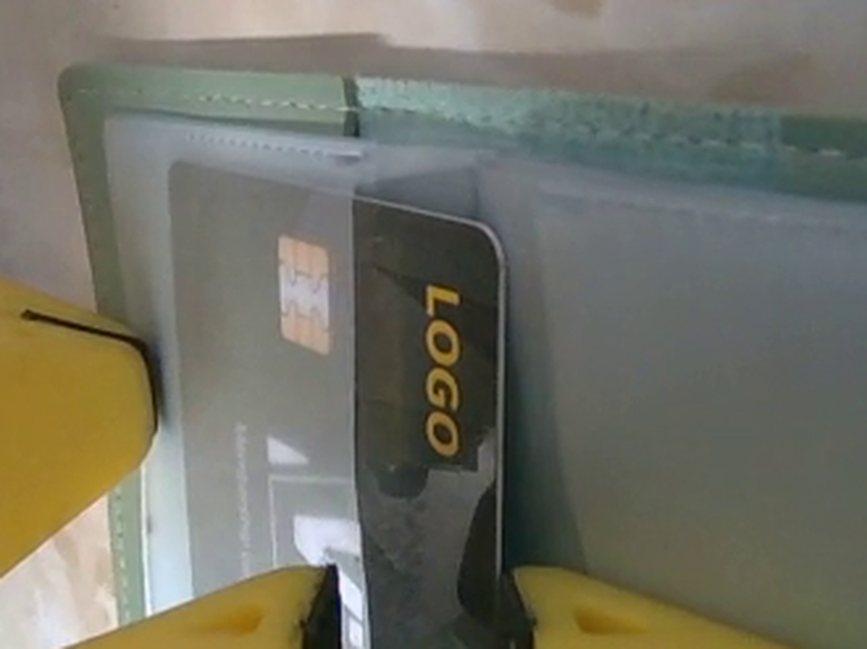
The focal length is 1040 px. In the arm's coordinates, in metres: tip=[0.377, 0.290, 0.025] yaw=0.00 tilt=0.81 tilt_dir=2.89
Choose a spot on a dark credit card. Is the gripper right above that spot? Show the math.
Dark credit card: pixel (434, 348)
Going straight down, the gripper lands at: (456, 596)
Gap right in the image ≈ -0.004 m
Gap up in the image ≈ 0.023 m
Image right, in the arm's axes = (cos(yaw), sin(yaw)) = (cos(0.00), sin(0.00)) = (1.000, 0.000)
Image up, in the arm's axes = (-sin(yaw), cos(yaw)) = (0.000, 1.000)
Move = gap right × image right + gap up × image up = -0.004 × (1.000, 0.000) + 0.023 × (0.000, 1.000) = (-0.004, 0.023) m
Target = tip + move = (0.377, 0.290) + (-0.004, 0.023) = (0.373, 0.313) m
Distance to move = √((-0.004)² + 0.023²) = 0.023 m
Lined up (within 0.02 m)? 0.023 ≥ 0.02, so no
